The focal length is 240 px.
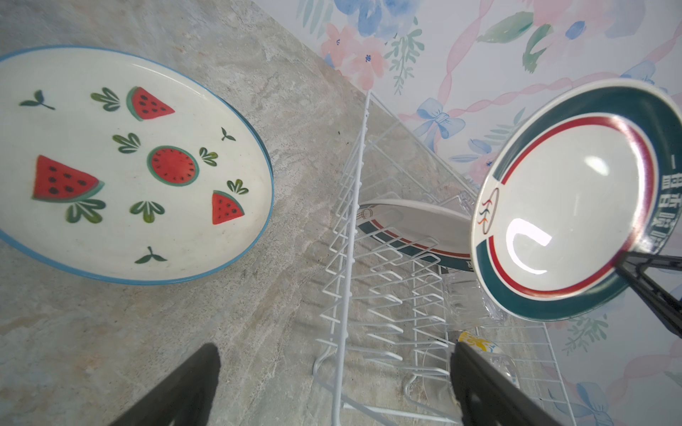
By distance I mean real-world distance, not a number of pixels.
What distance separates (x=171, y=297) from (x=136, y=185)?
0.092m

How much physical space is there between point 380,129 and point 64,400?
1.839 feet

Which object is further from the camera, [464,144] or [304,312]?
[464,144]

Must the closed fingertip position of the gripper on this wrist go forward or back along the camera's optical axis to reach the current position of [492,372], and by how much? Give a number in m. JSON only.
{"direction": "back", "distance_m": 0.019}

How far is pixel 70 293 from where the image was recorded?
17.0 cm

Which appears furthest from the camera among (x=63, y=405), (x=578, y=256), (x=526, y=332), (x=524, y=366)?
(x=526, y=332)

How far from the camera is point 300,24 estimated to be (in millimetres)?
443

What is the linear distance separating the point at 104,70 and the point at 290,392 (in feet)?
1.063

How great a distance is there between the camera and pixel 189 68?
29.1 cm

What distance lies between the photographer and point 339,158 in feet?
1.345

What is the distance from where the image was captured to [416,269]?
420 millimetres

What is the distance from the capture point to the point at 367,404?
0.931 feet

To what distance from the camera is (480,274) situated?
18.9 centimetres

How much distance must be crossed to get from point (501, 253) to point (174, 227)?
0.277 meters

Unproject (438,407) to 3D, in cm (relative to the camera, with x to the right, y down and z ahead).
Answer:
(15.4, 26.3, 35.4)

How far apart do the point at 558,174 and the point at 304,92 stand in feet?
1.197

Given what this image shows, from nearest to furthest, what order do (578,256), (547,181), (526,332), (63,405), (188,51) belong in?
1. (63,405)
2. (547,181)
3. (578,256)
4. (188,51)
5. (526,332)

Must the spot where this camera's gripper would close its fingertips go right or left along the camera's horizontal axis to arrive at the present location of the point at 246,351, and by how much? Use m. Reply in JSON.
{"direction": "left", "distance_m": 0.083}

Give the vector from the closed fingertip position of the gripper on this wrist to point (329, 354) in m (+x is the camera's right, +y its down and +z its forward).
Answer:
(-0.006, 0.096, 0.181)

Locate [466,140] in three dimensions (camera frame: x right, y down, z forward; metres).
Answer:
(0.363, -0.201, 0.657)

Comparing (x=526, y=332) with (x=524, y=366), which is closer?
(x=524, y=366)

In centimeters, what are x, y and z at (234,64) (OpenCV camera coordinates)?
(-14.3, -20.5, 33.8)

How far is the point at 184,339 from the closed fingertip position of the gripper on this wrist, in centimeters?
17.0

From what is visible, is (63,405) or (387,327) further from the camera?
(387,327)

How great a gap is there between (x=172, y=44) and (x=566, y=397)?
1.088 metres

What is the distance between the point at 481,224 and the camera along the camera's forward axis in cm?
18.1

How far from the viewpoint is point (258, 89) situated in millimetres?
350
